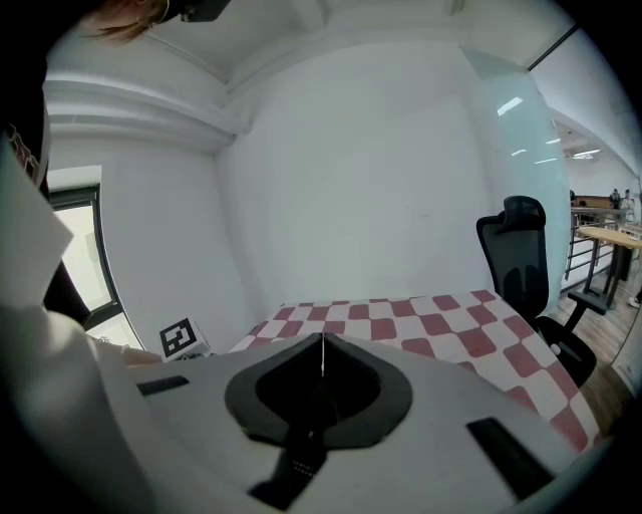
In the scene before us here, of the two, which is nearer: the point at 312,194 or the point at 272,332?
the point at 272,332

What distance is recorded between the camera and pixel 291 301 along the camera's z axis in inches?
49.42

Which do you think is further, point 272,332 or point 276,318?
point 276,318

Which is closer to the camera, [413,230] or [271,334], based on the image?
[271,334]

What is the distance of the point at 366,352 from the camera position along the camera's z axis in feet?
0.247

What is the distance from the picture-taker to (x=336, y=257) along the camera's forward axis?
1.018 meters

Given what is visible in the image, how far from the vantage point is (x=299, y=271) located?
1.133m

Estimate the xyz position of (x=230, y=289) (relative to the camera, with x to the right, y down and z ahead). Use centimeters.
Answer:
(-79.3, 24.8, 119.1)

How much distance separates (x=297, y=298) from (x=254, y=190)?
2.994 ft

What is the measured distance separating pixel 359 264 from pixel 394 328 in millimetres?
665

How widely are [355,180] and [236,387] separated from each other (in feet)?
3.210

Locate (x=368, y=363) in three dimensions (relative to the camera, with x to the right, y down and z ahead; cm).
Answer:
(2.3, 5.0, 6.4)

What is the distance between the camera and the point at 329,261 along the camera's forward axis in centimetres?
104.1

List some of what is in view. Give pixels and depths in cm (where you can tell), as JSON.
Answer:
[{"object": "glass panel", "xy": [517, 141]}, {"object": "red-and-white checked cloth", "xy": [432, 326], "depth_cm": 30.7}]

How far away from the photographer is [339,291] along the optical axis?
1097 millimetres

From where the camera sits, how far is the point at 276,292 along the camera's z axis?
1.268 m

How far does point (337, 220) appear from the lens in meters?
0.937

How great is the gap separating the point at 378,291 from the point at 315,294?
0.475m
